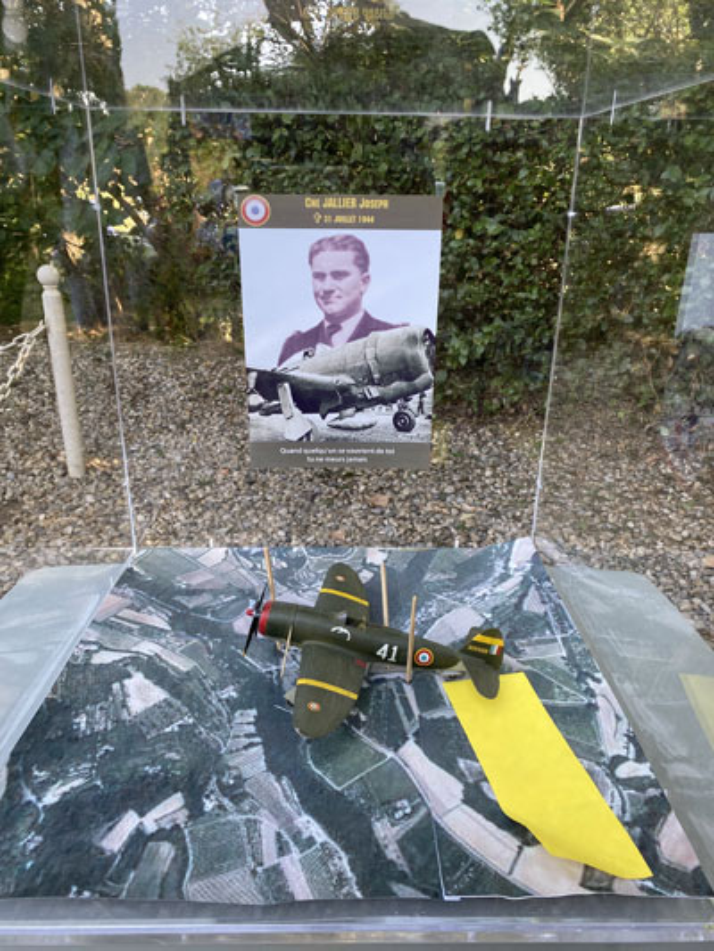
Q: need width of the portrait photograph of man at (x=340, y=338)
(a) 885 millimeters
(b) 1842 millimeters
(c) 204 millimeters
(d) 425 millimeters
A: c
